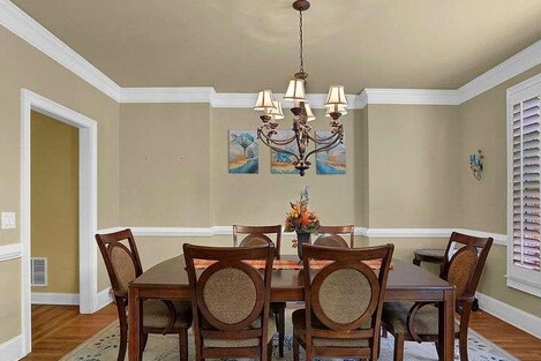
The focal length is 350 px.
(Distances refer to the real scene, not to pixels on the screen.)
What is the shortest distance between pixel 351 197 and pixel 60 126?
145 inches

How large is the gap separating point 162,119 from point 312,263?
9.66 feet

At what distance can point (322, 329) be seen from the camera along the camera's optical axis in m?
1.99

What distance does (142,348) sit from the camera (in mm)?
2270

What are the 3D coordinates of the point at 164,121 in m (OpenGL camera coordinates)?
(-1.35, 0.74, -4.53)

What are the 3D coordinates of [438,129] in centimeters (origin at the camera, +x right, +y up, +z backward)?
(215, 64, -460)

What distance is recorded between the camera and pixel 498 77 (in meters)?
3.86

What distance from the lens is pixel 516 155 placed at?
3.54 m

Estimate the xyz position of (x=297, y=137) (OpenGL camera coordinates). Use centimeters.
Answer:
(19, 31, -263)

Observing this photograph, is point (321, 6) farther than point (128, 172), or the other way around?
point (128, 172)

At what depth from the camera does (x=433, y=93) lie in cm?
460

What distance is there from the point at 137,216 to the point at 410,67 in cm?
361

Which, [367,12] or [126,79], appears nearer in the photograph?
[367,12]

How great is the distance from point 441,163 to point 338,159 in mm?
1286

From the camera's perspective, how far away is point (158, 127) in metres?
4.52

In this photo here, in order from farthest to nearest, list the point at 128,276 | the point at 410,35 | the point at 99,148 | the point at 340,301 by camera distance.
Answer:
the point at 99,148 → the point at 410,35 → the point at 128,276 → the point at 340,301

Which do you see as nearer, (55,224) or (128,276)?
(128,276)

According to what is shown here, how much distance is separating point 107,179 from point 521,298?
15.0 feet

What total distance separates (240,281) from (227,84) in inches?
118

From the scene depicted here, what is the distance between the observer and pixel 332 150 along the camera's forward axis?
4.74m

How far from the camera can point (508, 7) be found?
2.67m

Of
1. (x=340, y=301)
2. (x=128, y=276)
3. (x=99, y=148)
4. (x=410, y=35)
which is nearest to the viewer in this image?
(x=340, y=301)

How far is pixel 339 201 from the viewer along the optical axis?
4.71 metres
